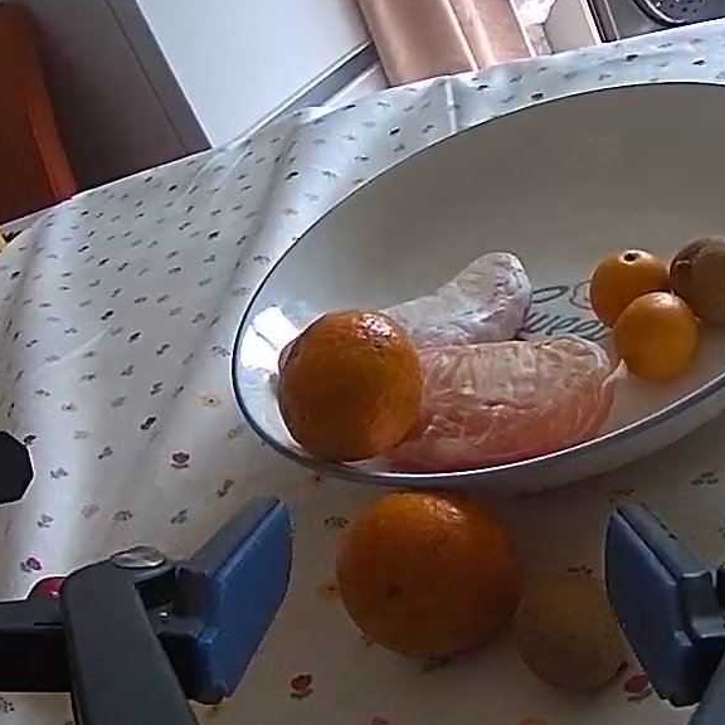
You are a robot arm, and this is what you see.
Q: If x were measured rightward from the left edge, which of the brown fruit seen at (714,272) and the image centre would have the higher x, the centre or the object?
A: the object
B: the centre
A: A: the object
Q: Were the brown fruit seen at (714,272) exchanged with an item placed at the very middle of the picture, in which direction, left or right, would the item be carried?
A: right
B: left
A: A: right
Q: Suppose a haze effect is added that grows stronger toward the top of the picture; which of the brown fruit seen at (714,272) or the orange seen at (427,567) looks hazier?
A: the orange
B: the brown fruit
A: B: the brown fruit
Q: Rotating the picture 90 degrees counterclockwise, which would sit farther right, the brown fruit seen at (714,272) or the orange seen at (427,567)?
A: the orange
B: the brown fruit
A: A: the orange
